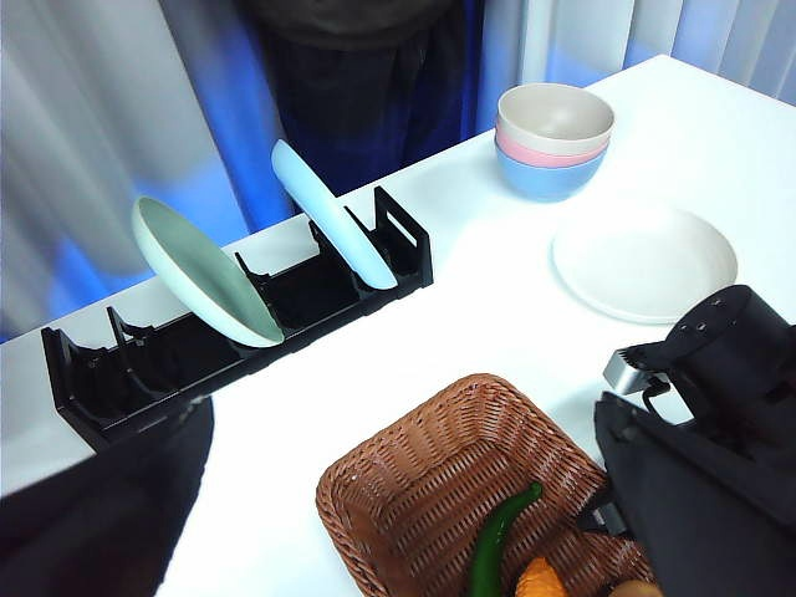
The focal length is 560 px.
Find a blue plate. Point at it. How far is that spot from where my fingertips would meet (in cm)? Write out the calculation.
Where the fingertips would meet: pixel (407, 413), depth ~ 13.3 cm
Blue plate: pixel (330, 212), depth ~ 53.7 cm
Ahead = object depth - fingertip depth = 53.7 - 13.3 = 40.4 cm
Right of the fingertips ~ -7.3 cm
Down from the fingertips ~ -11.0 cm
Distance = sqrt(ahead**2 + right**2 + down**2) = sqrt(40.4**2 + (-7.3)**2 + (-11.0)**2) = 42.5 cm
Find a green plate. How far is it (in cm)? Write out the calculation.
Position in the image: (205, 275)
Edges: (132, 211), (279, 343)
Size in pixels = sqrt((279 - 132)**2 + (343 - 211)**2) = 198 px
Actual size ~ 18.5 cm
Depth = focal length * actual size / size in pixels = 560 * 18.5 / 198 = 52.3 cm
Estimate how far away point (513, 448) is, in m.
0.51
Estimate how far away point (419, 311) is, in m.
0.67
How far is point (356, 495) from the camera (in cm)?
48.0
